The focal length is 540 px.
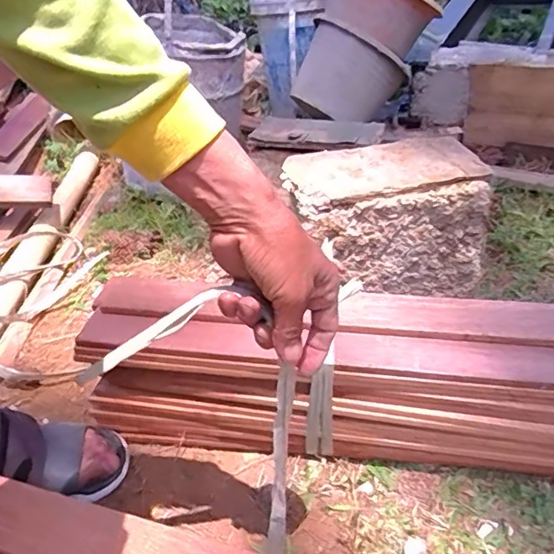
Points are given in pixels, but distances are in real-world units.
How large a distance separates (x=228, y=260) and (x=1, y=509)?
14.82 inches

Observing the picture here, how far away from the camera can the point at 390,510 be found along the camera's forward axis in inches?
24.83

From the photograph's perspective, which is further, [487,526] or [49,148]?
[49,148]

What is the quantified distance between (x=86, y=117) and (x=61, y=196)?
3.386ft

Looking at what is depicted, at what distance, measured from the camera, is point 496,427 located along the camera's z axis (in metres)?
0.585

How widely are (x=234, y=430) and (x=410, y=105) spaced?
1.064 metres

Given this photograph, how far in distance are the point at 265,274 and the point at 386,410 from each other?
1.079 ft

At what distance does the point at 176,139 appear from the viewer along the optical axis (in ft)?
1.051

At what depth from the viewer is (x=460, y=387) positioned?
0.571 meters

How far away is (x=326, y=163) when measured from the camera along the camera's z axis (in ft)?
2.570

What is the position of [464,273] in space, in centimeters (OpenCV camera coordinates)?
(27.6, -0.5, 78.5)

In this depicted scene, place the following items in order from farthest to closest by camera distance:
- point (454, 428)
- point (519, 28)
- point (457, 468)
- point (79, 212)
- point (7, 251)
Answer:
1. point (519, 28)
2. point (79, 212)
3. point (7, 251)
4. point (457, 468)
5. point (454, 428)

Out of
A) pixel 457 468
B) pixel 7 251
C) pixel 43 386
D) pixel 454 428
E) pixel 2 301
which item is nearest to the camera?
pixel 454 428

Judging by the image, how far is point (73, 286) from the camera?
3.364 feet

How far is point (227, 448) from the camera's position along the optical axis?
0.699 m

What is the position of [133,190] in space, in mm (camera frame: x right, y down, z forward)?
(-327, -197, 1229)

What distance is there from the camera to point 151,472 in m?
0.687

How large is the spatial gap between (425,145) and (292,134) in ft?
1.048

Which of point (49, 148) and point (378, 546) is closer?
point (378, 546)

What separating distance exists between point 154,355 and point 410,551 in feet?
1.195

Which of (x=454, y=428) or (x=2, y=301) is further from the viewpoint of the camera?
(x=2, y=301)

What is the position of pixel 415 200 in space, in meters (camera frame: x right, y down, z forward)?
(0.185, -0.103, 0.718)

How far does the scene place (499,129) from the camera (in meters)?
1.378
